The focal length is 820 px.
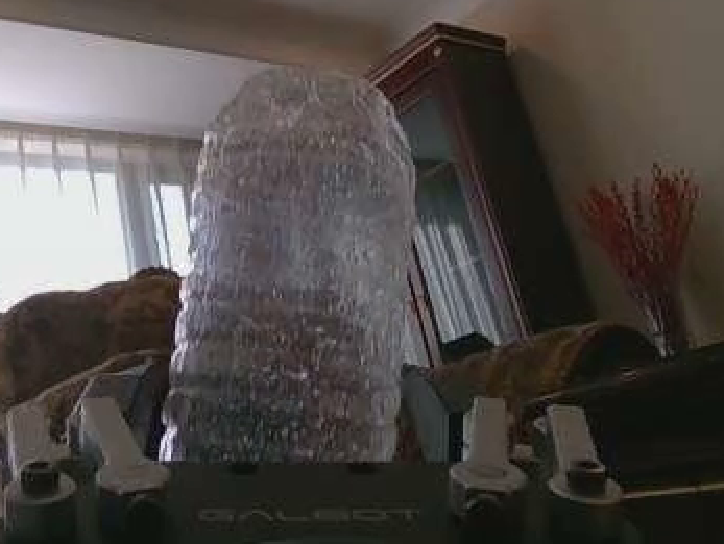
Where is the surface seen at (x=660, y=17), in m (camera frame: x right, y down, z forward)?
(1.043, -0.902, 2.980)

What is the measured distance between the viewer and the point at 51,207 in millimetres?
3770

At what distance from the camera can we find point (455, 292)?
10.565ft

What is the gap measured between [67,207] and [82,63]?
32.54 inches

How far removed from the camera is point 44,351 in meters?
1.53

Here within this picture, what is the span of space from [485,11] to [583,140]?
30.38 inches

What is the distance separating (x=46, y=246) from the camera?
3.69 meters

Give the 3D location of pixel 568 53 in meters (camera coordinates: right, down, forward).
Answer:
(0.796, -0.858, 3.264)

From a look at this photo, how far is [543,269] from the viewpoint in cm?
310.1

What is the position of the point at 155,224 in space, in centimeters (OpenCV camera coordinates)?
(-106.3, -24.4, 410.0)

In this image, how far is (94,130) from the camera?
3976 millimetres

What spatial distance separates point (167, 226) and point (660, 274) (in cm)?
236.5

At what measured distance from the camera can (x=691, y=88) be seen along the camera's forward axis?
114.42 inches

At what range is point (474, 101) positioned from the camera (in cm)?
320.4

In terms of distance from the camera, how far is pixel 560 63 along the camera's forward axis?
3288 mm

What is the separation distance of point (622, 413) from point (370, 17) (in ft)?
11.07

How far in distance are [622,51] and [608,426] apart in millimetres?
2604

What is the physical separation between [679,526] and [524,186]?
2.53m
